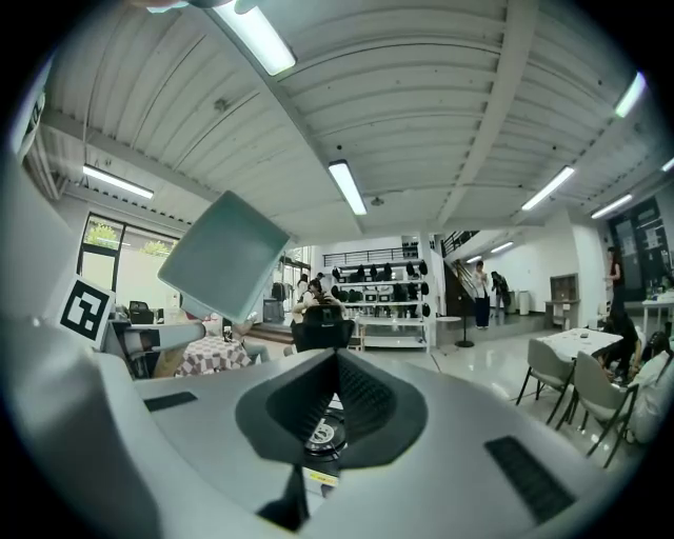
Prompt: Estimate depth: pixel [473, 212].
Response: ~2.852 m

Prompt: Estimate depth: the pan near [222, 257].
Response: ~0.236 m

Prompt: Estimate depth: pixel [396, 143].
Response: ~1.547 m

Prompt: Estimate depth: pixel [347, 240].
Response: ~4.205 m

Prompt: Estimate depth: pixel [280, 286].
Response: ~5.326 m

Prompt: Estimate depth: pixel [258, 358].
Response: ~1.957 m

